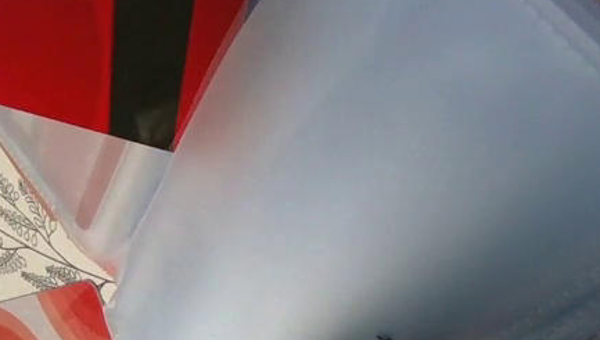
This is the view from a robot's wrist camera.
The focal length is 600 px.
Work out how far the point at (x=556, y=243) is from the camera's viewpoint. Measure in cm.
Looks like 6.6 centimetres.
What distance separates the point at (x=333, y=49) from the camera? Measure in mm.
The point at (x=333, y=49) sits about 77 millimetres away.
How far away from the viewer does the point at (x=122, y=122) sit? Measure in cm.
I'd say 9.9 centimetres.
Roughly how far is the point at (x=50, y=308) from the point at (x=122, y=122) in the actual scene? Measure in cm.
8.4 centimetres
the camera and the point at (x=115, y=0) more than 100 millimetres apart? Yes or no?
No
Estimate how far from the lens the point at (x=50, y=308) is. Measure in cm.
Depth: 16.0 centimetres.
